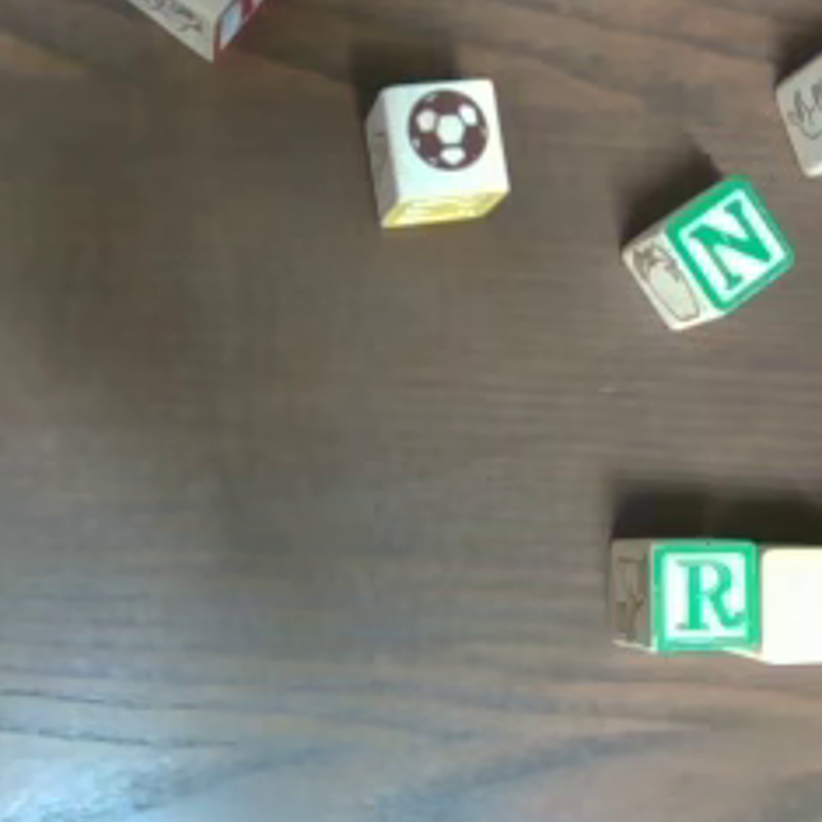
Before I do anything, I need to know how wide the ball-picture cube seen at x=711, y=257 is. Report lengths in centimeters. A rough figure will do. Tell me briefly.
Measured across, the ball-picture cube seen at x=711, y=257 comes to 4 cm.
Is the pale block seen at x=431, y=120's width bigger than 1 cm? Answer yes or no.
yes
